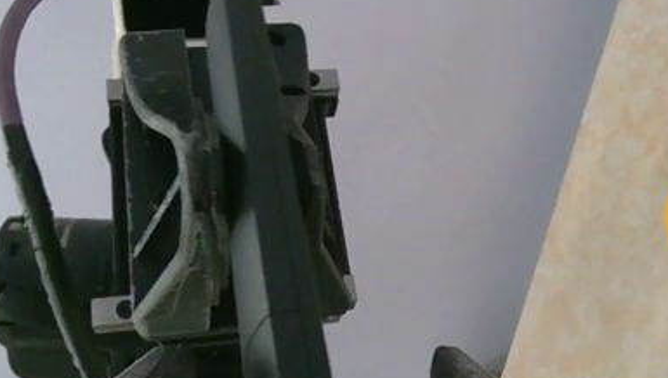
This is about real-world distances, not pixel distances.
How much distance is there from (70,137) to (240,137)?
53.6 centimetres

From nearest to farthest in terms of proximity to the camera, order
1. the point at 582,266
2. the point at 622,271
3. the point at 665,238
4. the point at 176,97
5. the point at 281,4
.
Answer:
the point at 176,97, the point at 665,238, the point at 622,271, the point at 582,266, the point at 281,4

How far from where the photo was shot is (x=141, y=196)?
0.221 m

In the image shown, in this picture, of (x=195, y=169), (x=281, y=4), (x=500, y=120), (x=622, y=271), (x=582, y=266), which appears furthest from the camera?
(x=500, y=120)

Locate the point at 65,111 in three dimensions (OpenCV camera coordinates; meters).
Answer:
(-0.228, -0.065, 0.641)

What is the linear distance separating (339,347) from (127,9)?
1.678ft

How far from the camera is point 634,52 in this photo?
0.581 m

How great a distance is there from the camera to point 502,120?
2.263 ft

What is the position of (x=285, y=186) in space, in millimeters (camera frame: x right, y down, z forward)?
(-9, 0, 143)

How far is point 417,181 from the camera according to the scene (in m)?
0.695

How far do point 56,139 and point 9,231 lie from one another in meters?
0.371

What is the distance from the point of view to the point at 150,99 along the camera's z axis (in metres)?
0.218

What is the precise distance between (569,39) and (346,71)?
0.658 ft

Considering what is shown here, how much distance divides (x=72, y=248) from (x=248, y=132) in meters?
0.170

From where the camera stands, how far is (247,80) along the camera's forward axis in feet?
0.529

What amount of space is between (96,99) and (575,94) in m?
0.421

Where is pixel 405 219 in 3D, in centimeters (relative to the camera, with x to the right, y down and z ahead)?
(6.6, 2.9, 70.3)

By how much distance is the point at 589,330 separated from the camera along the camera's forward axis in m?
0.560

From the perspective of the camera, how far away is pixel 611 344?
52.8cm

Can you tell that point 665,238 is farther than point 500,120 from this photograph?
No

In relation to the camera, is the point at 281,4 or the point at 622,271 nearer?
the point at 622,271

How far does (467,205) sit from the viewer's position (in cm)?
70.6

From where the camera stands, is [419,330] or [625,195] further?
[419,330]
